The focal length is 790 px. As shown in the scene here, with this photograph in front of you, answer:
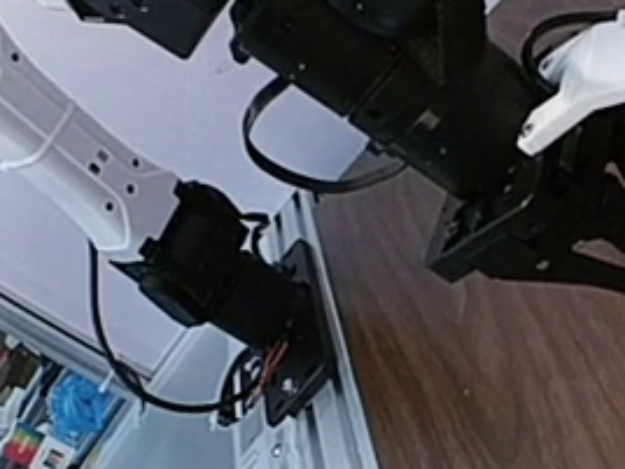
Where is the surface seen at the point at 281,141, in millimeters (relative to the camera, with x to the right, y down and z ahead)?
(-32, -90, 771)

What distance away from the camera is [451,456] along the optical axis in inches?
14.96

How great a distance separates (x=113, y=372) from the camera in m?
0.85

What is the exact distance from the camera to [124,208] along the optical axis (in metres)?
0.52

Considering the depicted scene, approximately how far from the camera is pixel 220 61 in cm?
74.5

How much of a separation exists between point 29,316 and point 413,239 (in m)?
0.48

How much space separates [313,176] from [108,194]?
308 millimetres

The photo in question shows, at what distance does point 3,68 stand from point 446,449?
33.8 cm

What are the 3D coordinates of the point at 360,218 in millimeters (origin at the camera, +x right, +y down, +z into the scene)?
(39, -13, 646)

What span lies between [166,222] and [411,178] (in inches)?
7.49

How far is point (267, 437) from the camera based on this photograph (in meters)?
0.56

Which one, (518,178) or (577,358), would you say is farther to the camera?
(577,358)

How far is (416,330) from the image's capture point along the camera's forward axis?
0.48 meters

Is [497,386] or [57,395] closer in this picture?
[497,386]

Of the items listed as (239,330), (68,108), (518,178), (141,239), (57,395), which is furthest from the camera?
(57,395)

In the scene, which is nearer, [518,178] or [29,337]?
[518,178]

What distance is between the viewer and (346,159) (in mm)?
777

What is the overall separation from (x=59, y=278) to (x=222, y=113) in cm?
24.5

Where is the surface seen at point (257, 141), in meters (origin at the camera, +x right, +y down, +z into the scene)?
(-0.055, -0.091, 0.774)

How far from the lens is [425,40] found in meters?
0.25

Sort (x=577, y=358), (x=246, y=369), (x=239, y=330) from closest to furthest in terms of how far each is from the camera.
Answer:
(x=577, y=358), (x=239, y=330), (x=246, y=369)

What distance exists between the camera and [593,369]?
1.089ft

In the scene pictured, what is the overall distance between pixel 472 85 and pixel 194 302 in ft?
1.12
